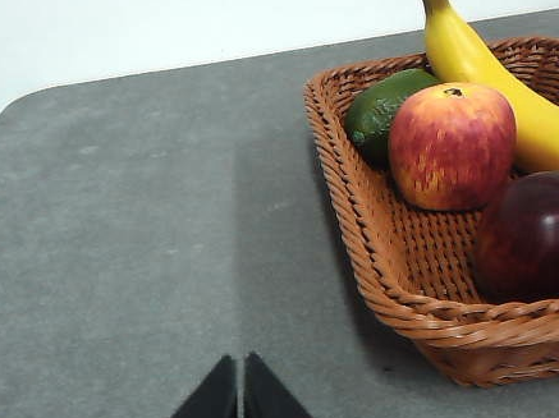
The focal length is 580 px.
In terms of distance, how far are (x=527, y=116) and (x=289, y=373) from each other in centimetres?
21.6

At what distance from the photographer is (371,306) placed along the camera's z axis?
220 mm

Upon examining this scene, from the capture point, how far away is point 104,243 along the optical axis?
0.389 metres

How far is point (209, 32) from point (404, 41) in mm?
228

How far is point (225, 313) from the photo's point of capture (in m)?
0.313

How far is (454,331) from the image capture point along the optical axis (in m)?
0.204

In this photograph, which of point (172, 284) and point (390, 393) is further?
point (172, 284)

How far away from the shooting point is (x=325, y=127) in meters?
0.360

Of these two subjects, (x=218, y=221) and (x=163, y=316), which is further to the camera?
(x=218, y=221)

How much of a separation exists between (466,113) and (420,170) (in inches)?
1.50

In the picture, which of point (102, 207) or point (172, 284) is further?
point (102, 207)

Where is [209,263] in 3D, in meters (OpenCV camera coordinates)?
(-0.043, 0.034, 0.355)

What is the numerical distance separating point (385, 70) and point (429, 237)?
0.160 m

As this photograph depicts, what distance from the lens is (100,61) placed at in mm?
698

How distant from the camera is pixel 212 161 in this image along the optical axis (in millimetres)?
479

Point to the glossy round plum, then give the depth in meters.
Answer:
(551,235), 0.245 meters

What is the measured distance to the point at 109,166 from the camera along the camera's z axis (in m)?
0.492

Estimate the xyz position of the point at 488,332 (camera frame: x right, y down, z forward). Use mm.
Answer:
(71, 42, 202)
